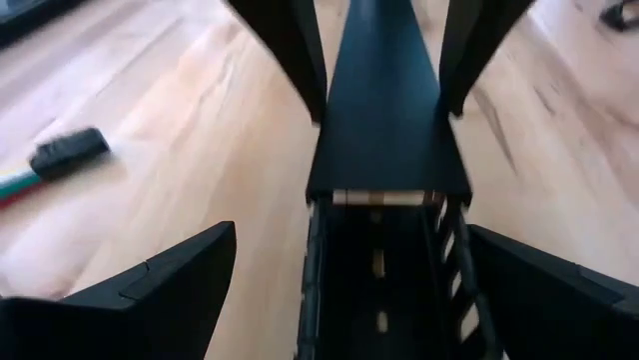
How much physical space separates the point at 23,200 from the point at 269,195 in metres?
0.135

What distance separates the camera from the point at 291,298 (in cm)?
13.1

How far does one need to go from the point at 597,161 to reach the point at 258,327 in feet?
0.633

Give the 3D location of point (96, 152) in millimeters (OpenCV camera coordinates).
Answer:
(-131, -18, 186)

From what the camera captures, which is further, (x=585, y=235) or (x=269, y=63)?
(x=269, y=63)

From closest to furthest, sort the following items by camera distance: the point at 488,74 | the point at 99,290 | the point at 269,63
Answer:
the point at 99,290 → the point at 488,74 → the point at 269,63

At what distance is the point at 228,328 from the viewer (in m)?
0.125

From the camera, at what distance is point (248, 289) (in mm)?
135

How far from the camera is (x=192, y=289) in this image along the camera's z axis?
0.076 m

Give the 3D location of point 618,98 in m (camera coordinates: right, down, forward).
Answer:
(0.195, -0.056, 0.211)

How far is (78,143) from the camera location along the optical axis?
0.183 meters

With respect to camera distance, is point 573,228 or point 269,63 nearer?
point 573,228

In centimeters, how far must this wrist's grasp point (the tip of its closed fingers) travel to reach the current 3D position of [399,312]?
3.6

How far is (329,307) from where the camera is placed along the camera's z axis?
123mm

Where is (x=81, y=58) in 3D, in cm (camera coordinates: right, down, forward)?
(-22.0, -11.4, 29.2)

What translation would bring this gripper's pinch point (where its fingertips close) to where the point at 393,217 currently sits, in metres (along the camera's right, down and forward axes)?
(0.022, -0.004, 0.037)

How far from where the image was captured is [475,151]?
0.184 metres

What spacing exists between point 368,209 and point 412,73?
6.5 centimetres

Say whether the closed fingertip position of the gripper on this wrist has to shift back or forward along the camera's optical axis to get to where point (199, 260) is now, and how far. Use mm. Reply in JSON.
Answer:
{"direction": "back", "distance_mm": 30}

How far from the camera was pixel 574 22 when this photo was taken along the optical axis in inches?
11.50

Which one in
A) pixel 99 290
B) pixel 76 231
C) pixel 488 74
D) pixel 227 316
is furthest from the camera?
pixel 488 74

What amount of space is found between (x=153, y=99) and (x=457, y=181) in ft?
0.744

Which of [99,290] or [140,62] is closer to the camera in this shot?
[99,290]

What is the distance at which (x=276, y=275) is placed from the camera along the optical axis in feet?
0.455

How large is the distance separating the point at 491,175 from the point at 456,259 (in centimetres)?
9.4

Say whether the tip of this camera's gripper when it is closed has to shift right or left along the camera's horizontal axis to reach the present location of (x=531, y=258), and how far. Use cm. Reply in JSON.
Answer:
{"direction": "right", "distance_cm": 4.1}

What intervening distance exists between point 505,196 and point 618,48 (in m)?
0.206
